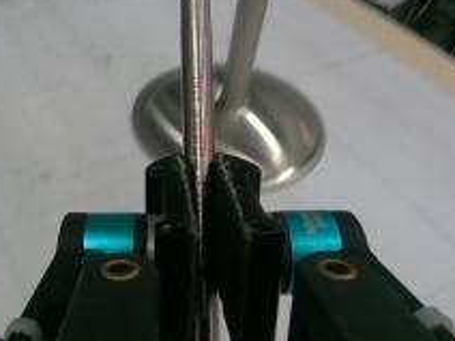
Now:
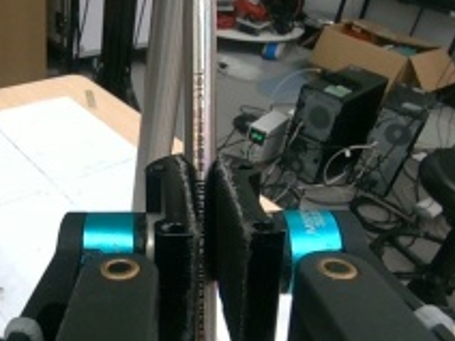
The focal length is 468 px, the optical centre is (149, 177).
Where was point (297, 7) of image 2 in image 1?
out of view
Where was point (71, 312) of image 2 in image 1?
on the gripper
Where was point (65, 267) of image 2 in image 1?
on the gripper
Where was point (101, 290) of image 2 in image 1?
on the gripper
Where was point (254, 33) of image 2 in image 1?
out of view
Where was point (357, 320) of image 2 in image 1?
on the gripper
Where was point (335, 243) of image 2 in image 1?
on the gripper
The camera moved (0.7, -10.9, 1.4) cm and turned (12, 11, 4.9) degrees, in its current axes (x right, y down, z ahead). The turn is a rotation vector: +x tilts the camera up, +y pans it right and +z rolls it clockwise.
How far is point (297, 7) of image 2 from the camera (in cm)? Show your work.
Same point in image 1: out of view, so can't triangulate
Depth by eye: about 307.5 cm
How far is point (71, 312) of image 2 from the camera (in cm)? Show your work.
Same point in image 1: it moves with the camera, so can't triangulate
Depth by eye: about 5.9 cm
